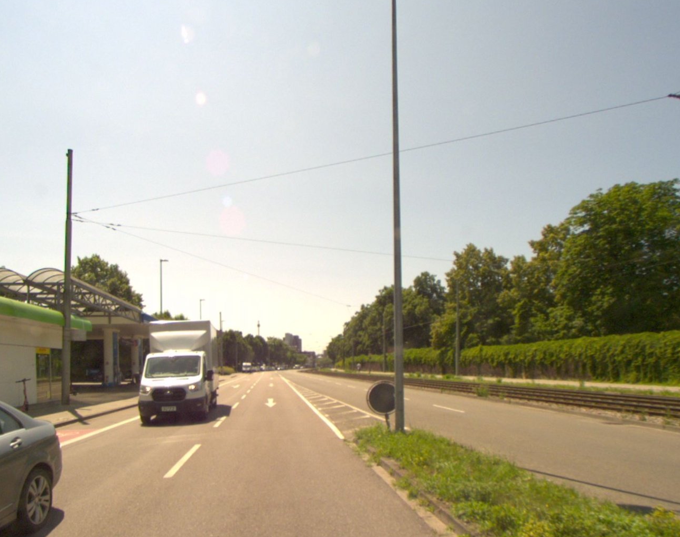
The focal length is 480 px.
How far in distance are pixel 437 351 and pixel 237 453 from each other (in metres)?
54.9

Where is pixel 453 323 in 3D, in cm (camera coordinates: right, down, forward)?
(1235, 655, 5636)

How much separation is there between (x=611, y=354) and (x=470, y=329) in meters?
23.7

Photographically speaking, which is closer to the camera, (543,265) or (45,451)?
(45,451)

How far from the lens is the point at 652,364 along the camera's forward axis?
94.6ft

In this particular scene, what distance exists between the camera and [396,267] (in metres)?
9.30

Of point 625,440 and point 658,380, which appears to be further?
point 658,380

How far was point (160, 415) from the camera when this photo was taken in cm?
1251

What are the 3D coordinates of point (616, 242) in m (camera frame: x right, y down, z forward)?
(19.67, -1.31, 39.47)

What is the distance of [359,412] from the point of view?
15.8m

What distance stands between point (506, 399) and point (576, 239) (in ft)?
73.7

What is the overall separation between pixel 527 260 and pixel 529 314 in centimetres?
939

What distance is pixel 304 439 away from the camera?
10094mm

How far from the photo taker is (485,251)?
61.6 meters

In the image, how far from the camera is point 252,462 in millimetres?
7710

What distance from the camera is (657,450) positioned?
30.7ft

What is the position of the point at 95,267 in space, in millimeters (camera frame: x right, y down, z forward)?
(-32364, -289, 61055)

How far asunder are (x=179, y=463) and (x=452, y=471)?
183 inches

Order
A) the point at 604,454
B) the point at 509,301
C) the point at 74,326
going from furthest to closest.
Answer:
the point at 509,301, the point at 74,326, the point at 604,454

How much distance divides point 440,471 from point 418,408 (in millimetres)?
11385

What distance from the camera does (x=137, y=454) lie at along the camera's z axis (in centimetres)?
859

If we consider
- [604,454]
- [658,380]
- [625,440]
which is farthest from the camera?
[658,380]

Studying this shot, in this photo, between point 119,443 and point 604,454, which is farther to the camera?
point 119,443
